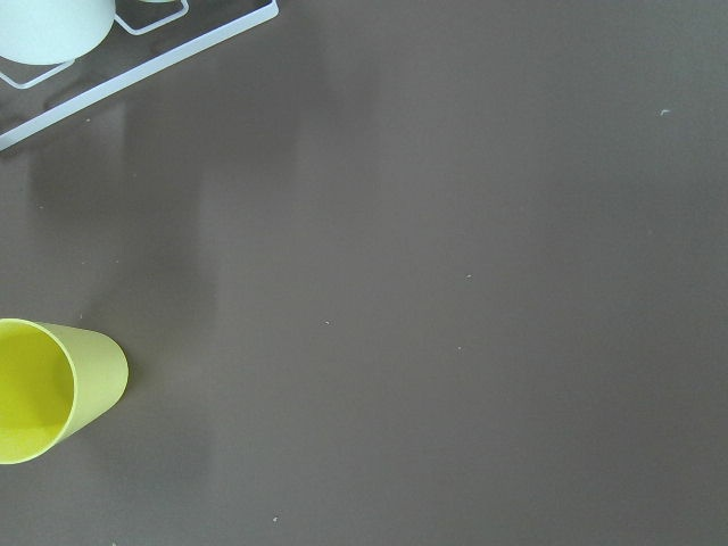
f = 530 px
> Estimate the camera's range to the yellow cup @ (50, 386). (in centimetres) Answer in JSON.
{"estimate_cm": 34.5}
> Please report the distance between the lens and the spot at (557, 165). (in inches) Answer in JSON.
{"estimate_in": 14.3}
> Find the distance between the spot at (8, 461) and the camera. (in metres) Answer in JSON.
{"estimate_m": 0.274}
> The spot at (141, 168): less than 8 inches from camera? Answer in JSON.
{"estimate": false}
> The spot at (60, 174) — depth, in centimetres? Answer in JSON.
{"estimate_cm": 36.7}
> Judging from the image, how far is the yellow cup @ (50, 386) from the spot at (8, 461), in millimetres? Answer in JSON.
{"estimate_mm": 78}
